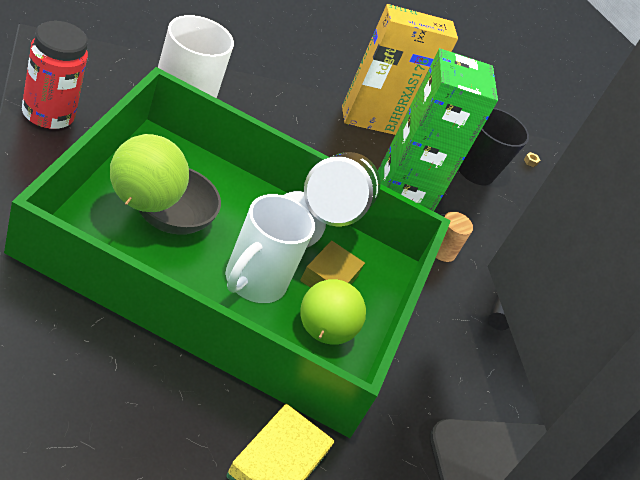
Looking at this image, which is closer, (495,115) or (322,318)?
(322,318)

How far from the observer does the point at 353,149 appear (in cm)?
129.0

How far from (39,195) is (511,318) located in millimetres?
508

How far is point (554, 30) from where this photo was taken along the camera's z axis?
12.514ft

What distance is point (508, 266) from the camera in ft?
3.394

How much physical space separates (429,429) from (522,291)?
0.575 feet

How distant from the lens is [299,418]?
0.918 metres

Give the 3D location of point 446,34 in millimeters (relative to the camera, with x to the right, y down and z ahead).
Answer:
(164, -266, 1231)

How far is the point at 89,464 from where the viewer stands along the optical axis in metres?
0.841

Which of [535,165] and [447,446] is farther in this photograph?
[535,165]

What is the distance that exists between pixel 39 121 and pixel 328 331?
16.72 inches

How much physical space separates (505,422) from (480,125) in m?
0.344

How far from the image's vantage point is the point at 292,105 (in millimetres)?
1313

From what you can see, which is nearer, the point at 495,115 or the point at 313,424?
the point at 313,424

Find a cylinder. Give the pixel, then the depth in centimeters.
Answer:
(454, 236), 115.9 centimeters

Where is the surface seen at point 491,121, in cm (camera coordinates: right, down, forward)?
(24.0, -16.6, 132.9)

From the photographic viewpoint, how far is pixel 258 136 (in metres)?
1.142

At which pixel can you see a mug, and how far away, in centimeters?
(267,253), 98.3 centimeters

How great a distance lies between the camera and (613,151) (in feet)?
2.901
